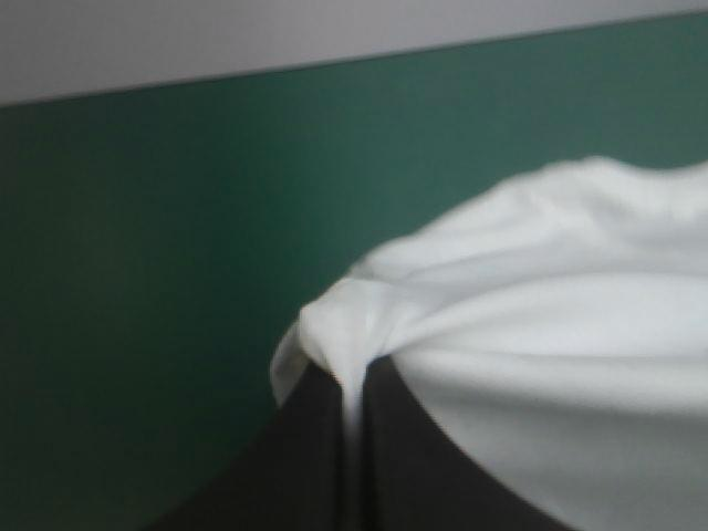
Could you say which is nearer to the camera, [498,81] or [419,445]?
[419,445]

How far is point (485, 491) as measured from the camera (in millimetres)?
66

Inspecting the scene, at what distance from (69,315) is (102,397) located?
2.54 inches

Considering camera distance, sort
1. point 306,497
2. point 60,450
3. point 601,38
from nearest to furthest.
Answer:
1. point 306,497
2. point 60,450
3. point 601,38

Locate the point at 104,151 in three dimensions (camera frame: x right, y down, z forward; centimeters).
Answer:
(-19.1, -6.8, 43.0)

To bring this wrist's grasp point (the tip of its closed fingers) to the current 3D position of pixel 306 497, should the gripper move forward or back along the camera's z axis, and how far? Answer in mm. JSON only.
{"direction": "back", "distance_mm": 55}

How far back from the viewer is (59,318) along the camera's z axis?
37.8 centimetres

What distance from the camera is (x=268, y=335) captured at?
0.368 metres

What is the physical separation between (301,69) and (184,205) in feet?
0.506

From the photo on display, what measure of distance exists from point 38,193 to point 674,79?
50.8 cm

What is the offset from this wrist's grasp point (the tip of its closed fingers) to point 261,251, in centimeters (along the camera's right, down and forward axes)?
(-6.5, -2.2, 27.6)

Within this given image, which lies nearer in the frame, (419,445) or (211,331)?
(419,445)

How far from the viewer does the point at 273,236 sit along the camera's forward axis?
0.401 m

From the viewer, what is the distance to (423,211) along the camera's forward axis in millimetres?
406

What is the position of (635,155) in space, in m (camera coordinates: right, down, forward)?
(0.219, -0.064, 0.423)

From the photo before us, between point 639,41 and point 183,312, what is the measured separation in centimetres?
42.7

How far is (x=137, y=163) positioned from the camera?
0.425 meters

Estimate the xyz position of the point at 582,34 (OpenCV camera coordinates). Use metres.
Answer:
(0.197, -0.173, 0.468)

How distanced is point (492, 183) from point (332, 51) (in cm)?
19.1

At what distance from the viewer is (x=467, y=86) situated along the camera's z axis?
0.449m

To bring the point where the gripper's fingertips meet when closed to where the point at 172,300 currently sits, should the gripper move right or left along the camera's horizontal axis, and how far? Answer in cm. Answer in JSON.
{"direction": "left", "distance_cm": 12.5}

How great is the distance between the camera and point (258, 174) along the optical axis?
1.379 feet

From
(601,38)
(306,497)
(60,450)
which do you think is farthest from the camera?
(601,38)

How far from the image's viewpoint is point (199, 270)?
39.1 centimetres

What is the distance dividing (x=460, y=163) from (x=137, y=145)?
25.2 cm

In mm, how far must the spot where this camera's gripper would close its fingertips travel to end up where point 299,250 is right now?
280
